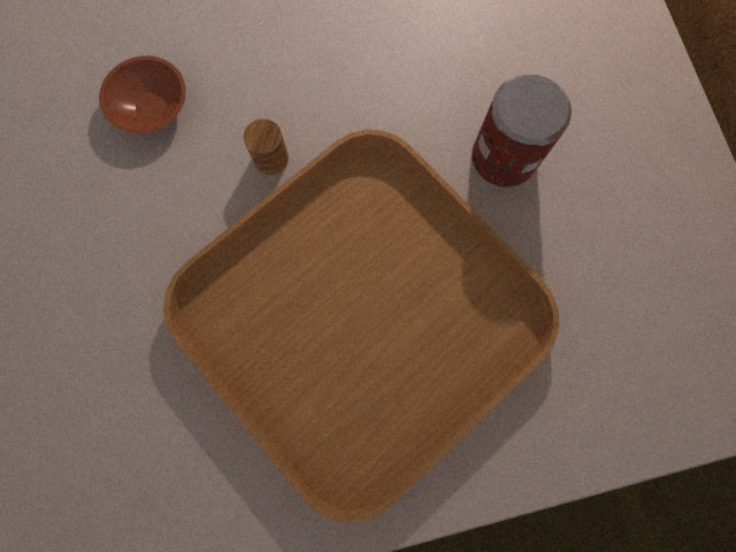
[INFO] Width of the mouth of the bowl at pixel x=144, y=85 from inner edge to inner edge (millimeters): 86 millimetres
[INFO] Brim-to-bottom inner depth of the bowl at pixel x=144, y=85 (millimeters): 23 millimetres
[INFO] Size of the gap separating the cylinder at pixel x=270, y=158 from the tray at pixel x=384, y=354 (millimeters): 26 millimetres
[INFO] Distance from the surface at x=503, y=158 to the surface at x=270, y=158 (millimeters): 238 millimetres
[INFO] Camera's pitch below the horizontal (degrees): 77°
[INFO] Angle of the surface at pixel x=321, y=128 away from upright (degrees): 90°
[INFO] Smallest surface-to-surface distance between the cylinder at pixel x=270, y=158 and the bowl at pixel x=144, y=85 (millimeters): 87 millimetres
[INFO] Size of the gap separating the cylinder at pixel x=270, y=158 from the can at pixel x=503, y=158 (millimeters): 205 millimetres
